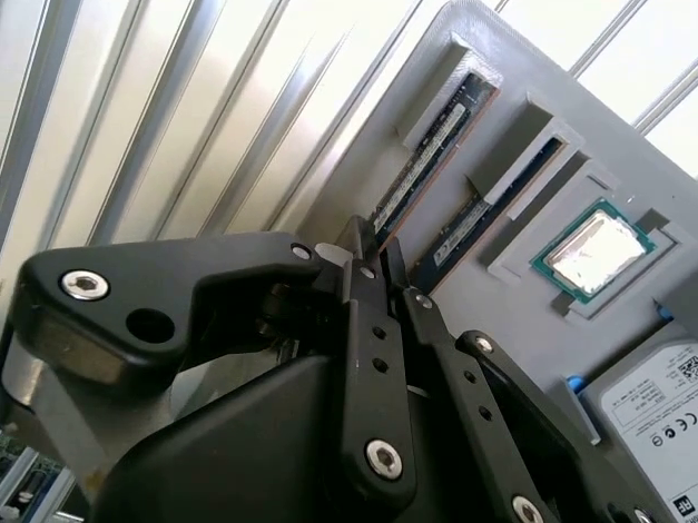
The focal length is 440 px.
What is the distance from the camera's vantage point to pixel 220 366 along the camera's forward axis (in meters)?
0.229

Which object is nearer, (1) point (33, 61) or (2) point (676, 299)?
(1) point (33, 61)

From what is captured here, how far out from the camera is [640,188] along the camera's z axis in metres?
0.177

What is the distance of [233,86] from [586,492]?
161 mm

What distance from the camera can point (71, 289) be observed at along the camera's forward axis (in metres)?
0.064

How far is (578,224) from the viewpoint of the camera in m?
0.174

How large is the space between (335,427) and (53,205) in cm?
18.1

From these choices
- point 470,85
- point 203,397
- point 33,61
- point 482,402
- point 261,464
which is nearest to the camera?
point 261,464

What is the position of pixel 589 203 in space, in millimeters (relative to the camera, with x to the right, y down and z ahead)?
(94, -23, 170)

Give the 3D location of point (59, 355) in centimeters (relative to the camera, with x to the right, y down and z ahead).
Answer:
(-4.1, 1.3, 6.2)

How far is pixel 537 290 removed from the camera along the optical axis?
202mm

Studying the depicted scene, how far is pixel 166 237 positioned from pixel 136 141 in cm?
4.3

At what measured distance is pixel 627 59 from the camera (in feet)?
0.520

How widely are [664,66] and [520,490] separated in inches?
6.60

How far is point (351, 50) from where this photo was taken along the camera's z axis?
0.514ft

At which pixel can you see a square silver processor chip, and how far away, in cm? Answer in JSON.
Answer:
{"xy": [586, 255], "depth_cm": 17.9}

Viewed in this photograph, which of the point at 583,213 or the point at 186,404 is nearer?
the point at 583,213

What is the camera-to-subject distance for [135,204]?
187 mm
